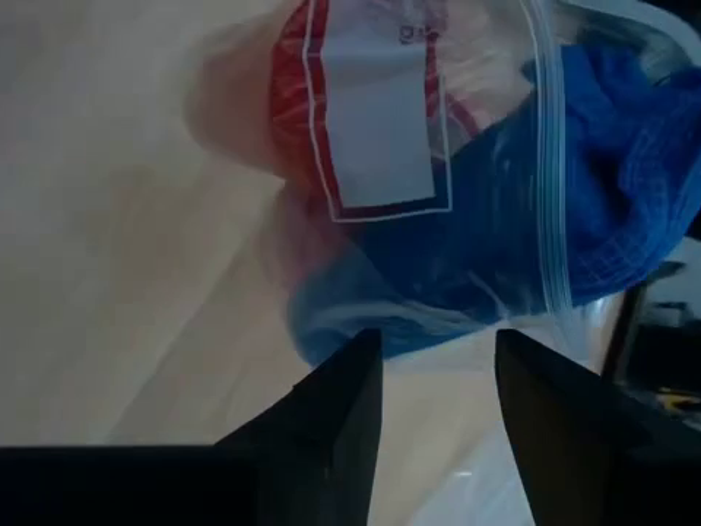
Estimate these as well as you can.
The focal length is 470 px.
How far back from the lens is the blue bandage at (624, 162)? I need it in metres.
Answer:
0.094 metres
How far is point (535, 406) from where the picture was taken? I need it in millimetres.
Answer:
79 millimetres
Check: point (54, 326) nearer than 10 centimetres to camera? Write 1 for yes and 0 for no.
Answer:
0
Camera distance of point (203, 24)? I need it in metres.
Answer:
0.278 metres
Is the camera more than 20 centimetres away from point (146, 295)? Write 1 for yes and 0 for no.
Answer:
1
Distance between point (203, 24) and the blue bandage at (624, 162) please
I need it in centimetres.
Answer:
25.7 centimetres
